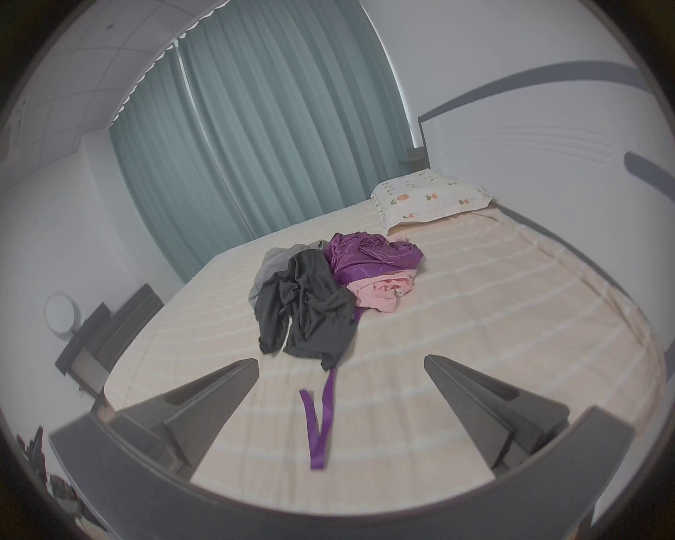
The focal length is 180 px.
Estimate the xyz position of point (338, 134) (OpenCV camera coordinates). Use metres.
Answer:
(0.011, -1.079, 1.243)

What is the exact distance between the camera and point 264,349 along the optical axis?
15.10 inches

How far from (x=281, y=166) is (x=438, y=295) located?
1572mm

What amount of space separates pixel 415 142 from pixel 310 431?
1.73 meters

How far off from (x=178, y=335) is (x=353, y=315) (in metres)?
0.74

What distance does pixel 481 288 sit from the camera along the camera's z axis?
32.3cm

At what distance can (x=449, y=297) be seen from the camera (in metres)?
0.34

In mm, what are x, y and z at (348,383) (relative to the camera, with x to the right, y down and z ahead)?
(20, 188, 275)

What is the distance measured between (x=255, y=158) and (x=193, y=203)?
36.21 inches

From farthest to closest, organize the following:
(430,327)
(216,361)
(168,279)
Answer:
(168,279) > (216,361) > (430,327)

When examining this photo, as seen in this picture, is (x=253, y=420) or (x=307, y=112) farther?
(x=307, y=112)

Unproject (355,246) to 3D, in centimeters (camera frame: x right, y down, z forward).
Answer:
(5.0, -6.3, 47.4)

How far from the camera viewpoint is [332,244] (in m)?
0.52

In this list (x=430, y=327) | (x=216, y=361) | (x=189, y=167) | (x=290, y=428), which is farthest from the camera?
(x=189, y=167)

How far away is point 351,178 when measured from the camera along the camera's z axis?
143.9 cm

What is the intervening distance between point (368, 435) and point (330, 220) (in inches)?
41.55

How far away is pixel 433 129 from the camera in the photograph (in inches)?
30.88

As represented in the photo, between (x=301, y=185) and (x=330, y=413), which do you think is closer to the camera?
(x=330, y=413)

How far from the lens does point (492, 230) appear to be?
45.3 centimetres

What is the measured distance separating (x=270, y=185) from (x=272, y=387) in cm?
162.3

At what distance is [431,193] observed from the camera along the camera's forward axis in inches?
24.68

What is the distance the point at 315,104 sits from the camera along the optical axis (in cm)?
111.0

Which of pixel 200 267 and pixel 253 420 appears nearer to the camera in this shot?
pixel 253 420
